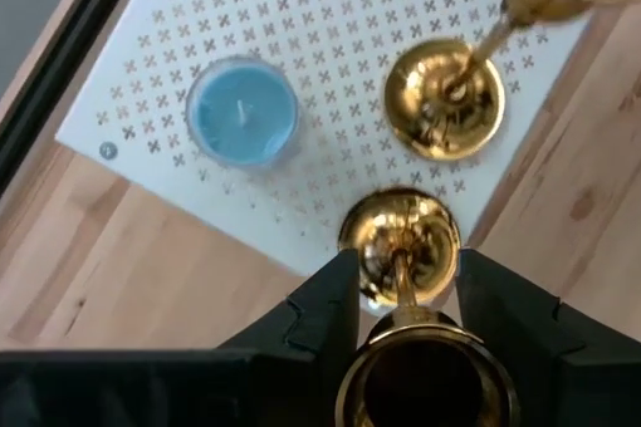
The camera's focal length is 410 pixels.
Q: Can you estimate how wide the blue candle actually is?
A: 5.1 cm
